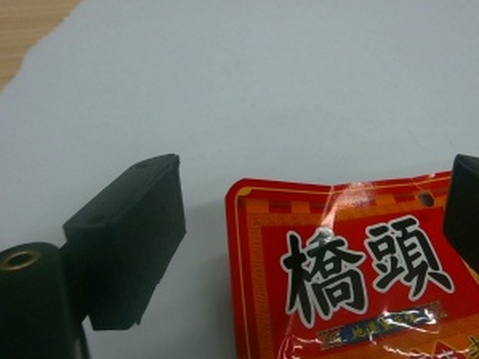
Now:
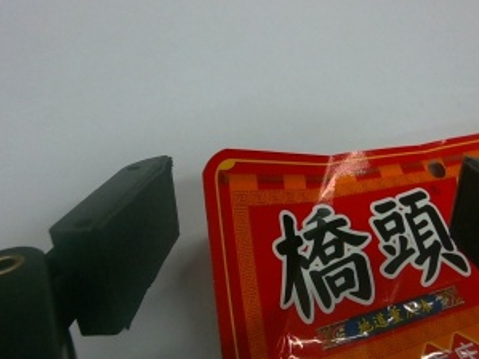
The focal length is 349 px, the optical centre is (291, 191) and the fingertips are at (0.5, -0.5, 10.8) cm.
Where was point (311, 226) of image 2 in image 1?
[314, 245]
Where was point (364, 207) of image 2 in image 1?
[360, 230]
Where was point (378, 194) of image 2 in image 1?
[373, 220]
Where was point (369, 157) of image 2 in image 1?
[366, 188]
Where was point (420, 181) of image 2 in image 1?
[411, 209]
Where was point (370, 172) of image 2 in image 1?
[367, 200]
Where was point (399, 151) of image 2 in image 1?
[393, 183]
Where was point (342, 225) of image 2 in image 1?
[340, 245]
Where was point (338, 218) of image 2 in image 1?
[337, 239]
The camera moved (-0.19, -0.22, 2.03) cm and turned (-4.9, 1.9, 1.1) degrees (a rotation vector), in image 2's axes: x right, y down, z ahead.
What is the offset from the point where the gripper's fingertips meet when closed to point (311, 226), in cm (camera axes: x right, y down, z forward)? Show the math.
In image 1: (314, 245)
Lens distortion: small
Without the rotation = (314, 245) rotated by (4.9, -1.9, -1.1) degrees = (303, 214)
Parallax in y = 214 - 226 = -12 px
Pixels from centre = 214 - 191 = 23 px
Depth = (focal length × move down - pixels from centre × move ahead) / parallax = (349 × (-0.22) - 23 × 2.03) / (-12) = (-76.78 - 46.69) / (-12) = -123.47 / (-12) = 10.3 cm
Right of the camera = (x - centre x) × depth / focal length = (311 - 291) × 10.3 / 349 = 0.6 cm
Down from the camera = (y - centre y) × depth / focal length = (226 - 191) × 10.3 / 349 = 1.0 cm
Offset = (right, down, depth) - fingertips = (0.6, 1.0, 10.3) - (0.5, -0.5, 10.8) = (0.1, 1.5, -0.5) cm
If I closed now, would that point be between the fingertips? maybe
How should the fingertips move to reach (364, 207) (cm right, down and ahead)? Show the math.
In image 1: (360, 230)
Lens distortion: small
Without the rotation = (360, 230) rotated by (4.9, -1.9, -1.1) degrees = (348, 199)
Parallax in x = 348 - 364 = -16 px
Pixels from centre = 348 - 291 = 57 px
Depth = (focal length × move right - pixels from centre × move ahead) / parallax = (349 × (-0.19) - 57 × 2.03) / (-16) = (-66.31 - 115.71) / (-16) = -182.02 / (-16) = 11.4 cm
Right of the camera = (x - centre x) × depth / focal length = (364 - 291) × 11.4 / 349 = 2.4 cm
Down from the camera = (y - centre y) × depth / focal length = (207 - 191) × 11.4 / 349 = 0.5 cm
Offset = (right, down, depth) - fingertips = (2.4, 0.5, 11.4) - (0.5, -0.5, 10.8) = (1.9, 1.0, 0.6) cm
If I closed now, would that point be between the fingertips? maybe
